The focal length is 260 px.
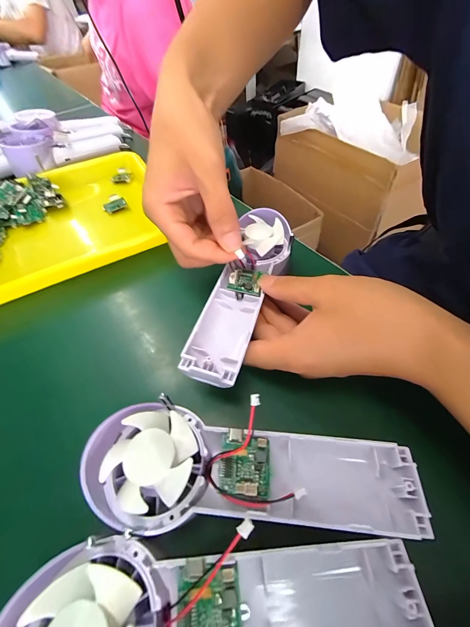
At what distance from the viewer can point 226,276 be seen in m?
0.231

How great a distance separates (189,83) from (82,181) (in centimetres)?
31.5

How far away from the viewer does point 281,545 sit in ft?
0.416

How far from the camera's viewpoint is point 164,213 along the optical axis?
0.650ft

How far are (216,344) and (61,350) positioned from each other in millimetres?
426

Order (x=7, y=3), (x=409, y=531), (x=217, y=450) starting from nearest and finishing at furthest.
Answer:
1. (x=409, y=531)
2. (x=217, y=450)
3. (x=7, y=3)

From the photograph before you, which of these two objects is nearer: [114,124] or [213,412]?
[213,412]

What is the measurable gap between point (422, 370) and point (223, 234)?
15.6cm

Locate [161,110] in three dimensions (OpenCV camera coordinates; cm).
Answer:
(-5.3, -14.7, 18.8)

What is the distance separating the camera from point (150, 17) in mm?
634

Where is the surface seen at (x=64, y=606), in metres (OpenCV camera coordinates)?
(-0.070, 0.120, 0.107)

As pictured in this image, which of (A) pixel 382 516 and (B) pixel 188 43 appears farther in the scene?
(B) pixel 188 43

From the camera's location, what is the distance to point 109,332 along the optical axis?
1.729 ft

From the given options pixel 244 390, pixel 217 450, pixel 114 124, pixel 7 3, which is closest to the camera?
pixel 217 450

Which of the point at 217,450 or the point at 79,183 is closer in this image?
the point at 217,450

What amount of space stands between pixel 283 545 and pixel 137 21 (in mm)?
992

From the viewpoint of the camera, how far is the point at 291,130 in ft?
3.198

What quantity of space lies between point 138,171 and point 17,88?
121.0 centimetres

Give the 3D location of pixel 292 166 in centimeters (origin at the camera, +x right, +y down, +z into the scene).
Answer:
(23.2, -59.2, 105.0)

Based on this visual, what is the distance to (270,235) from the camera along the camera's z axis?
0.240 meters

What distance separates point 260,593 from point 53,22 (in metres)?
2.437

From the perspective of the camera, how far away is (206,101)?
205mm

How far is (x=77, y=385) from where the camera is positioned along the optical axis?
18.66 inches
